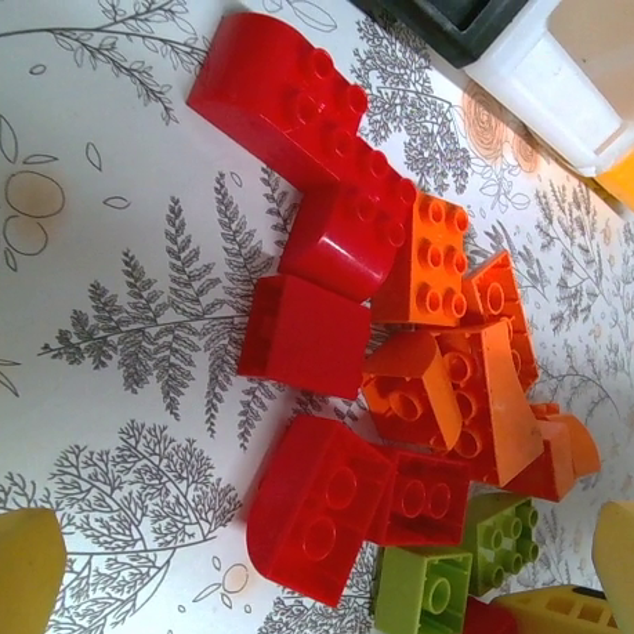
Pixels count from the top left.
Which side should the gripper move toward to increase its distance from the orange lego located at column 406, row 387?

left

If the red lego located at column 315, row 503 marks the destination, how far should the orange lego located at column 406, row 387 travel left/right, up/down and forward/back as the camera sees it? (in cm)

3.1 cm left, 3.1 cm down and 2.8 cm back

